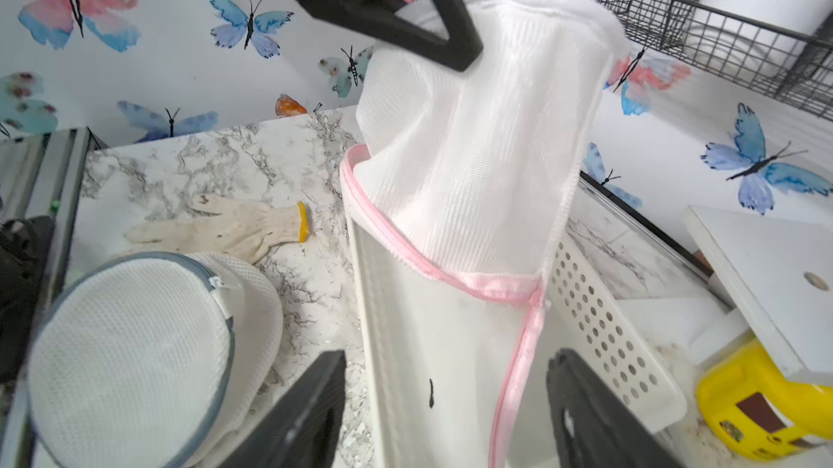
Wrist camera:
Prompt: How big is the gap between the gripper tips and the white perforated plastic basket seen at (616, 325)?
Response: 300 millimeters.

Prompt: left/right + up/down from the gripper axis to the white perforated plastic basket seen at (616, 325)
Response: Right by 175 millimeters, then down by 173 millimeters.

